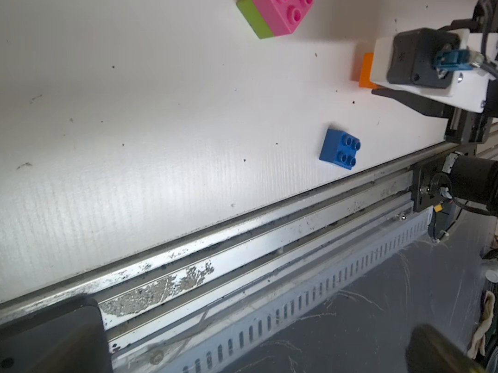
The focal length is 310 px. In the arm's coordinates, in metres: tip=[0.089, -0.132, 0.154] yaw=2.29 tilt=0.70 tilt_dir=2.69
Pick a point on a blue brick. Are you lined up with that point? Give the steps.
Blue brick: at (340, 145)
Where the gripper would land if lowered vertically: (121, 205)
Offset right in the picture ≈ 0.201 m
Offset up in the picture ≈ 0.021 m
Picture right, in the arm's axes = (cos(yaw), sin(yaw)) = (cos(2.29), sin(2.29)) = (-0.659, 0.752)
Picture up, in the arm's axes = (-sin(yaw), cos(yaw)) = (-0.752, -0.659)
Move = offset right * picture right + offset up * picture up = 0.201 * (-0.659, 0.752) + 0.021 * (-0.752, -0.659) = (-0.148, 0.137) m
New position = tip + move = (0.089, -0.132) + (-0.148, 0.137) = (-0.059, 0.005) m
Length of the move = sqrt((-0.148)^2 + 0.137^2) = 0.202 m
Lined up (within 0.02 m)? 0.202 >= 0.02, so no
